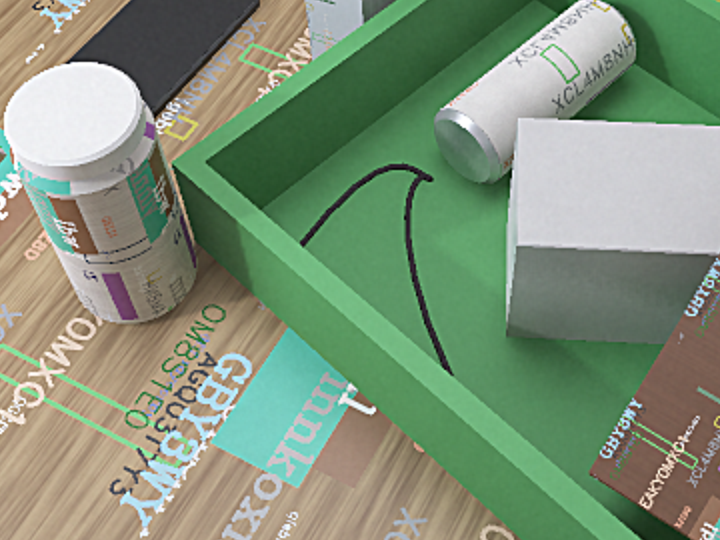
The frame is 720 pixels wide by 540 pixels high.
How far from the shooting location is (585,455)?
57.0 cm

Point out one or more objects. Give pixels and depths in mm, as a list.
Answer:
- can (535,87): 639 mm
- jar (103,191): 524 mm

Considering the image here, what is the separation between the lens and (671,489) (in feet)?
1.581

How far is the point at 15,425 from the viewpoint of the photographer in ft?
1.967

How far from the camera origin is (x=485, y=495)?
55.0 cm

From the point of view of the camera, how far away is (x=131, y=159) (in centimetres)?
52.7

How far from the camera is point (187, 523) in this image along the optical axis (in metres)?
0.565

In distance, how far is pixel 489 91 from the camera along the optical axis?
2.088 ft
